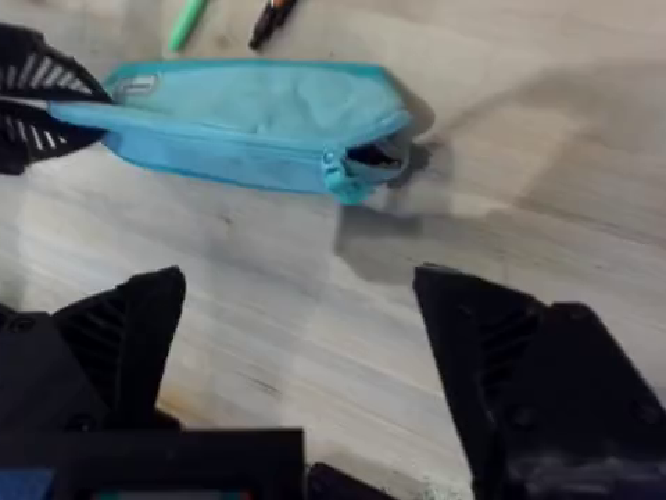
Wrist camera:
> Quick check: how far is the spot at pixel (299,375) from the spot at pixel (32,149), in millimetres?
It comes to 248 mm.
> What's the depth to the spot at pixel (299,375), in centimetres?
The depth is 40.2 cm.
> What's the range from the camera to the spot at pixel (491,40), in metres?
Close to 0.305 m.
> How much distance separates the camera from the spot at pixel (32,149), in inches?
Roughly 11.9 in.
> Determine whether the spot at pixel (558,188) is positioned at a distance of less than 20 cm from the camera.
no
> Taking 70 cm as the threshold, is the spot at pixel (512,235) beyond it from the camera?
no
